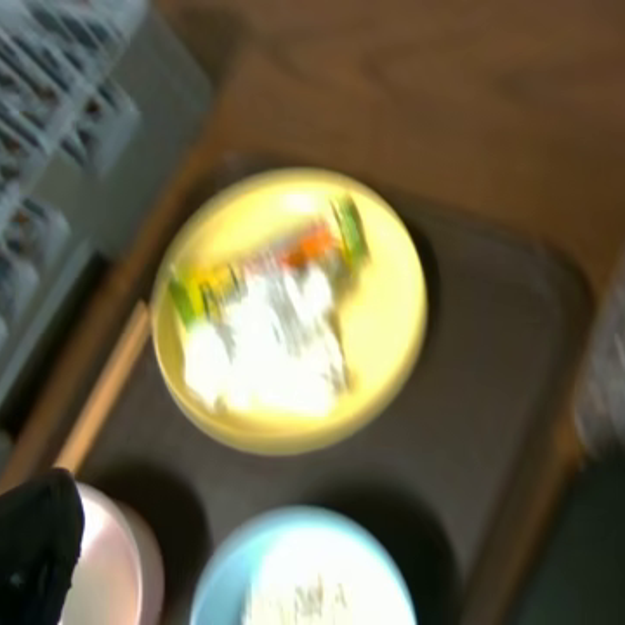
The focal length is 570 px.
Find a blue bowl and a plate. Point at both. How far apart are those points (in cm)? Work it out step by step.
Blue bowl: pixel (301, 540), depth ≈ 32.4 cm
Plate: pixel (273, 202), depth ≈ 39.9 cm
Difference across the image ≈ 21.1 cm
Depth difference = 39.9 − 32.4 = 7.5 cm
Distance = √(difference across the image² + depth difference²) = √(21.1² + 7.5²) = 22.4 cm
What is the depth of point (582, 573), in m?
0.30
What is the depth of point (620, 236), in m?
0.36
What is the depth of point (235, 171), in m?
0.43
